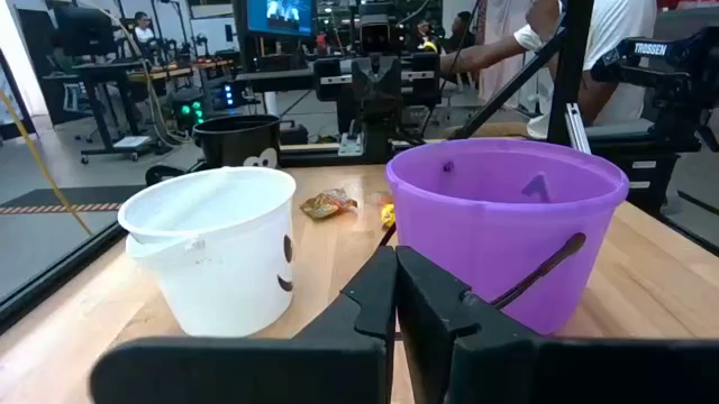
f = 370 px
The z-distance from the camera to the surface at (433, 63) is 0.552 m.
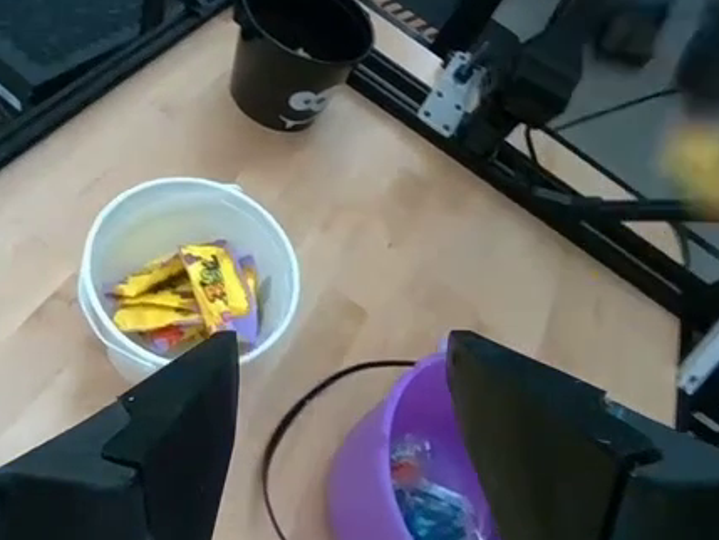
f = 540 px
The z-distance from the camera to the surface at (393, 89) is 0.730 m.
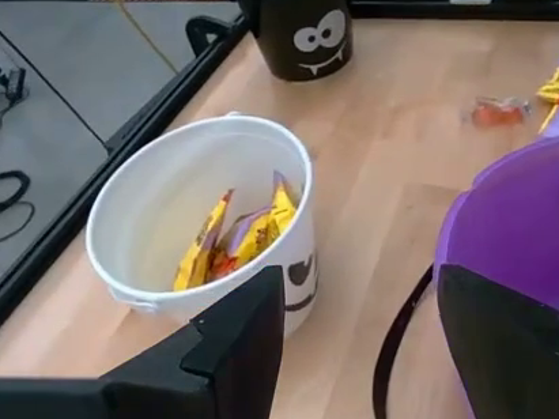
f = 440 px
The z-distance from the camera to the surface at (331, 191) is 0.411 m.
